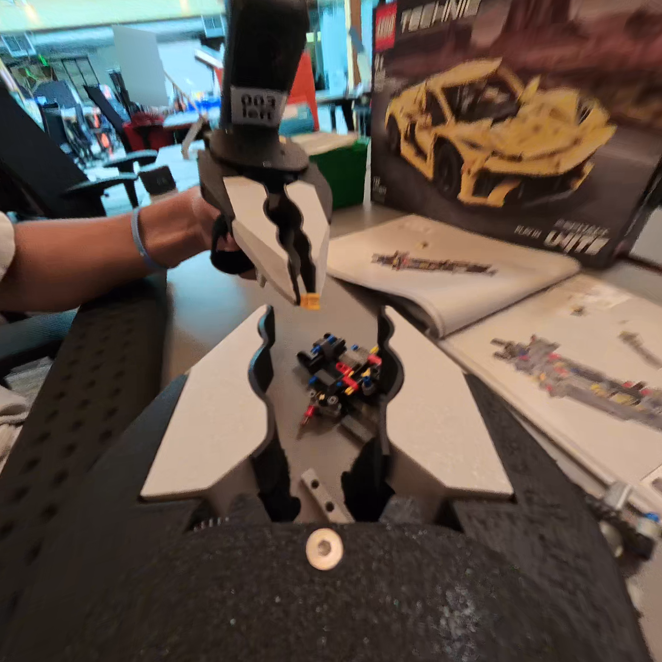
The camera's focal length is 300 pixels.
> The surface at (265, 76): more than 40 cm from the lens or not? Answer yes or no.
No
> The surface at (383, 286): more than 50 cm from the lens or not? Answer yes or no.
No
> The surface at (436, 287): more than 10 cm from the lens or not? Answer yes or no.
Yes
